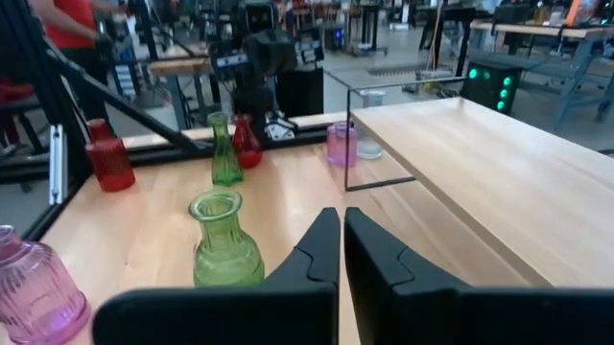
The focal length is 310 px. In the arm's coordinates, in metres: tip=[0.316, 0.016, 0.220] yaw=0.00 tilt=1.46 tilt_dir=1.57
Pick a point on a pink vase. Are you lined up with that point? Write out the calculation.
Pink vase: at (43, 303)
Where the gripper would land if lowered vertically: below the image
Error right in the image ≈ -0.272 m
Error up in the image ≈ 0.118 m
Image right, in the arm's axes = (cos(yaw), sin(yaw)) = (cos(0.00), sin(0.00)) = (1.000, 0.000)
Image up, in the arm's axes = (-sin(yaw), cos(yaw)) = (0.000, 1.000)
Move = error right × image right + error up × image up = -0.272 × (1.000, 0.000) + 0.118 × (0.000, 1.000) = (-0.272, 0.118) m
New position = tip + move = (0.316, 0.016) + (-0.272, 0.118) = (0.044, 0.134) m
Length of the move = √((-0.272)² + 0.118²) = 0.296 m
Lined up (within 0.02 m)? 0.296 ≥ 0.02, so no
